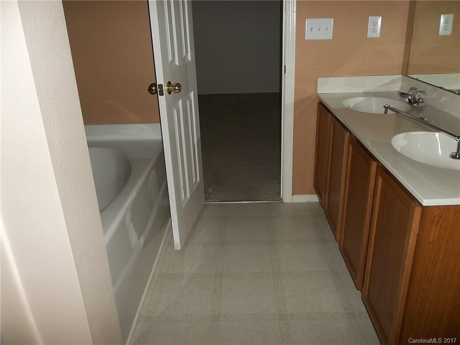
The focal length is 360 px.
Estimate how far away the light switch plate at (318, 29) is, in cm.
216.9
